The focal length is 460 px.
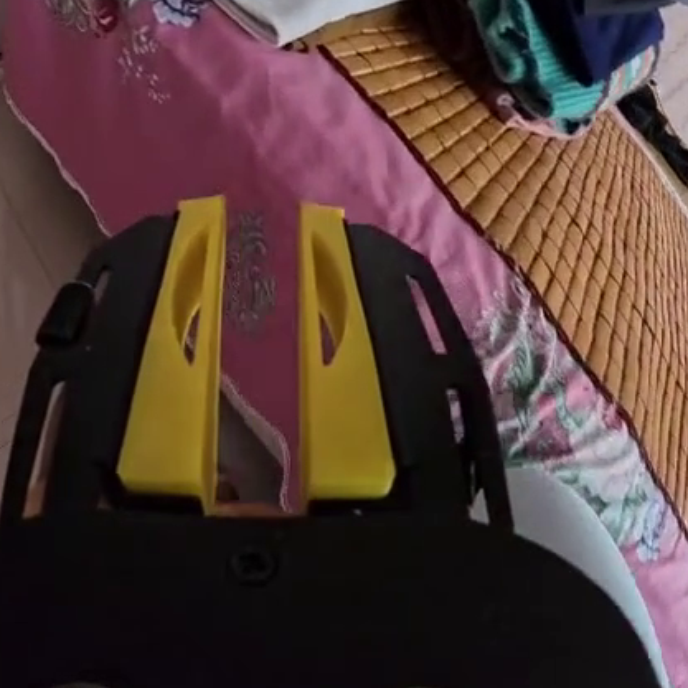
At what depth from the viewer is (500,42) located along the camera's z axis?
0.394m

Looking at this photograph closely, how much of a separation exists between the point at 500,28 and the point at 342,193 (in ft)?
0.874

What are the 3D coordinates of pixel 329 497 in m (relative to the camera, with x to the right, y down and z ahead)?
(-0.002, 0.023, 0.071)

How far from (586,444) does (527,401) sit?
0.257ft

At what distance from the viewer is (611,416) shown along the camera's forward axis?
15.62 inches

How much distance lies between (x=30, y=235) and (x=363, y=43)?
1.972 ft

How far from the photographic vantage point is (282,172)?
0.324 m

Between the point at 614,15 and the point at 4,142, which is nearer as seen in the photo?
the point at 614,15

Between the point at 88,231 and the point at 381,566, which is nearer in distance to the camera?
the point at 381,566

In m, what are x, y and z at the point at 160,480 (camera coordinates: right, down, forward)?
(-0.026, 0.022, 0.066)

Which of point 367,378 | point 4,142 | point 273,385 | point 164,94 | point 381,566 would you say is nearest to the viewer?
point 381,566

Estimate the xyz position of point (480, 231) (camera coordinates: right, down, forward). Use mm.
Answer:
(117, -89, 379)

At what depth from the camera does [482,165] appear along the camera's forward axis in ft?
1.379

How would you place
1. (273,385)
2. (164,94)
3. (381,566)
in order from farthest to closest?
(273,385)
(164,94)
(381,566)

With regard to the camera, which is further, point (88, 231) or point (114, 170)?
point (88, 231)

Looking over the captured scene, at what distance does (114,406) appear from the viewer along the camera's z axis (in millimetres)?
71

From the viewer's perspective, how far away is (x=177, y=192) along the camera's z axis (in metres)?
0.391

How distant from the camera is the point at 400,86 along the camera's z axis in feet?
1.312

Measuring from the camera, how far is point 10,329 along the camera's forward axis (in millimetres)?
580

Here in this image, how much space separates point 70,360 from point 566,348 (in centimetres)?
39.9

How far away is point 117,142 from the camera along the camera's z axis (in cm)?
40.5

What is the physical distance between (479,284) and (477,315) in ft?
0.088

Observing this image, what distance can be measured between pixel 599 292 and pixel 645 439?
15.7 centimetres
